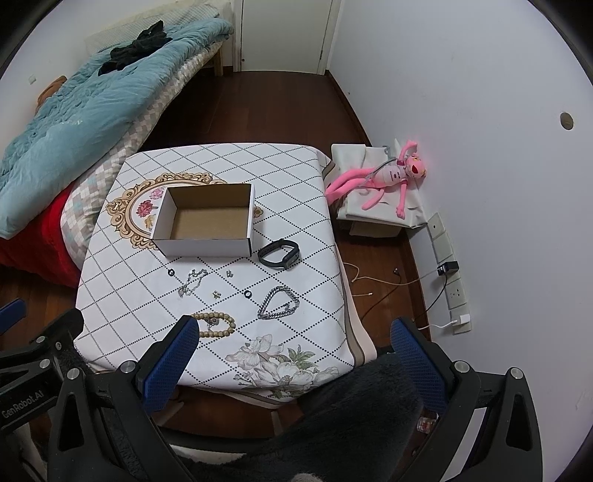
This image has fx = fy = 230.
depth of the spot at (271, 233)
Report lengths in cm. approx. 45.4cm
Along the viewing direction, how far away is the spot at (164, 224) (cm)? approx. 39.0cm
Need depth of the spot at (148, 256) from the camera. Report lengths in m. approx. 0.398m
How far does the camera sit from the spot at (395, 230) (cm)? approx. 90.1cm
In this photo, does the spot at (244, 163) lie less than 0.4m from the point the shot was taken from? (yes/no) no
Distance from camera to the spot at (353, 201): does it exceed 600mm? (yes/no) yes
